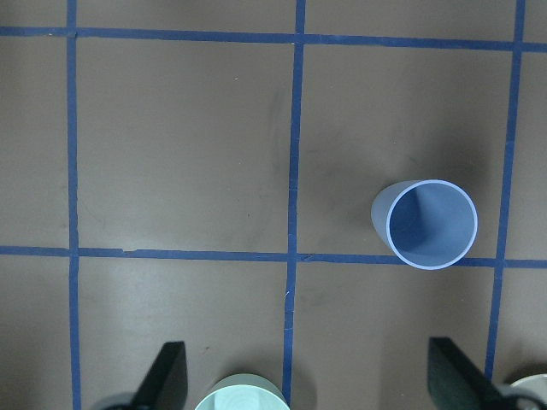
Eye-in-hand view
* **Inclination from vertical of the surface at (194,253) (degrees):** 90°
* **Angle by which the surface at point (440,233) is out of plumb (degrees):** 4°
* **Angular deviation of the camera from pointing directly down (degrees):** 7°
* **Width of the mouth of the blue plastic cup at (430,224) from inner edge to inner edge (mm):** 72 mm
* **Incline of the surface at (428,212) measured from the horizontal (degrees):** 82°
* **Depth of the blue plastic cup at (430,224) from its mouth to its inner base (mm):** 105 mm
